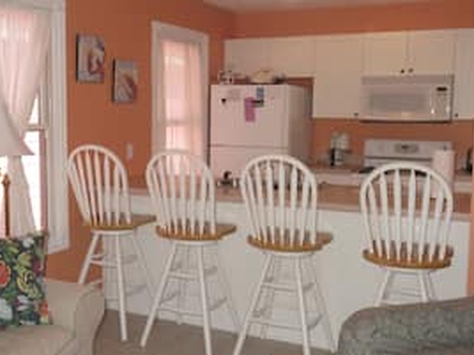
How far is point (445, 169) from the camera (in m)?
3.285
